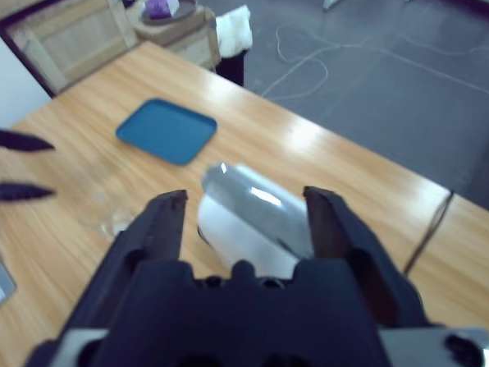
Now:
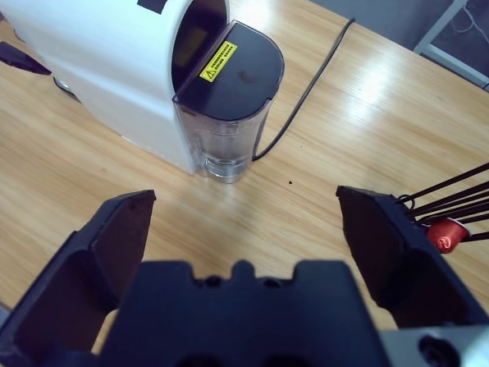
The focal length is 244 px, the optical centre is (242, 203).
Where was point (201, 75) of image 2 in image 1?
hidden
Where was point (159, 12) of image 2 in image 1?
hidden
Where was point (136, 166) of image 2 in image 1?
hidden
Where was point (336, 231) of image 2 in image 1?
out of view
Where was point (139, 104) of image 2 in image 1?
hidden
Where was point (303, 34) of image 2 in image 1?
[404, 203]
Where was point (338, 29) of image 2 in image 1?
[438, 200]
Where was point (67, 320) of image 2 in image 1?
on the gripper
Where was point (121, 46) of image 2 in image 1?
hidden
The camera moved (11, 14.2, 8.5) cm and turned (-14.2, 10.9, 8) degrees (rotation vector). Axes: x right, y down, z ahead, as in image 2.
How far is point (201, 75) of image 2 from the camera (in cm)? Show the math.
Match in image 1: hidden, so can't triangulate
Estimated depth ≈ 20.9 cm
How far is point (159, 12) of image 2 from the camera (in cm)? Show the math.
Match in image 1: hidden, so can't triangulate
Estimated depth ≈ 16.1 cm
